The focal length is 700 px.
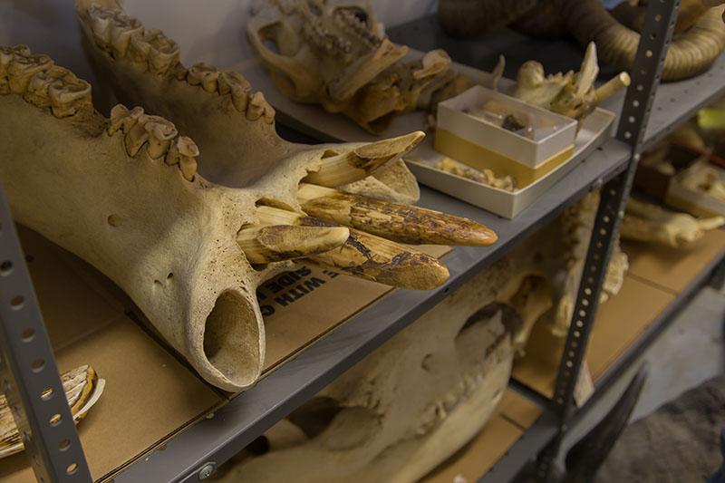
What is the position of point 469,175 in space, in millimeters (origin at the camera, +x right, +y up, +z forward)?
(176, 109, 1157)

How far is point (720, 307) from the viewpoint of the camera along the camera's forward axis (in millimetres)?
2492

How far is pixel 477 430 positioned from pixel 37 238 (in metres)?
0.99

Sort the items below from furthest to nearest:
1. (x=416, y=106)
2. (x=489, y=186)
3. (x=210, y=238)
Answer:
(x=416, y=106) > (x=489, y=186) > (x=210, y=238)

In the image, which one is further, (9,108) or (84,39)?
(84,39)

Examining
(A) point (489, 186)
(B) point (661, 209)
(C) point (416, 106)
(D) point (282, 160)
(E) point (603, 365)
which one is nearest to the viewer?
(D) point (282, 160)

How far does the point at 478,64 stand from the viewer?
1.63 metres

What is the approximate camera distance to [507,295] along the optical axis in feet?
5.36

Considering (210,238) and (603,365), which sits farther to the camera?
(603,365)

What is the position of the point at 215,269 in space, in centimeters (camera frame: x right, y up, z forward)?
(-16, -3, 74)

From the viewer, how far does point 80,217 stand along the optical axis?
0.84 meters

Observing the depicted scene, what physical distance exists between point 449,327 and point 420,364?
0.10m

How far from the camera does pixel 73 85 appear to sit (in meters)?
0.84

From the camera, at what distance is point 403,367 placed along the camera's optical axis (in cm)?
126

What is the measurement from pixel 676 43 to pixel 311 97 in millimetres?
865

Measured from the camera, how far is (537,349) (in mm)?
1899

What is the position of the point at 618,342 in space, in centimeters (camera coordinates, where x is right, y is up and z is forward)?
(70, -28, 194)

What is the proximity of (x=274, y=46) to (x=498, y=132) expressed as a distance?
53 centimetres

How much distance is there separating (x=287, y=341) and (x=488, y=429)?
37.5 inches

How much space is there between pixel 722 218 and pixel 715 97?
0.77 meters

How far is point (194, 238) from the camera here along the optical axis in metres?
0.77

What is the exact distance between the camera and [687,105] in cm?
148

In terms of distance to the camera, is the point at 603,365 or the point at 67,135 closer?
the point at 67,135
